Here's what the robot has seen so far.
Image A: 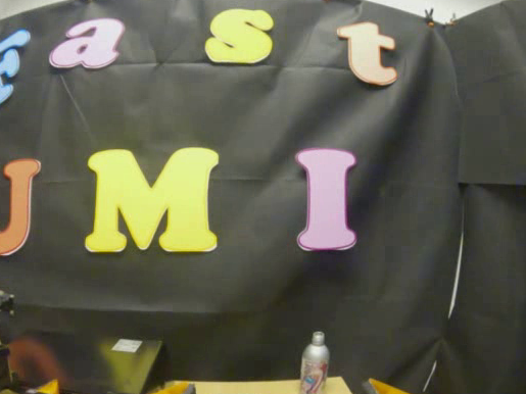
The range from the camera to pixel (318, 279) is 84.1 centimeters.
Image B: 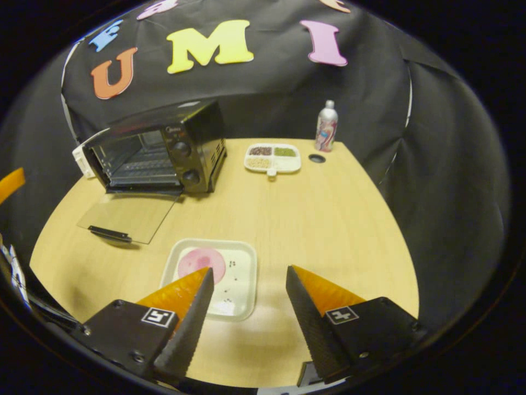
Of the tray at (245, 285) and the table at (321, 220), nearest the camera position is the tray.
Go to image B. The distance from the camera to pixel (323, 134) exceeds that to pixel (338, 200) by 13.5 centimeters.
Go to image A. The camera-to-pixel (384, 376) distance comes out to 82.2 centimeters.
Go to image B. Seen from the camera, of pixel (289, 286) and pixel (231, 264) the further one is pixel (231, 264).
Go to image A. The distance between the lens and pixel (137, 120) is 84.5 centimeters.
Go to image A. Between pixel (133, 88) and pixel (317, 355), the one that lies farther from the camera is pixel (133, 88).
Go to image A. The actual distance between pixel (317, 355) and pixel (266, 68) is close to 89.7 centimeters.
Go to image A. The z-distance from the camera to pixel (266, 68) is 91.8 centimeters.
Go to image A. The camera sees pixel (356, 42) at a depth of 98.7 centimeters.
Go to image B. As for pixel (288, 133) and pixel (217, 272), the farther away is pixel (288, 133).
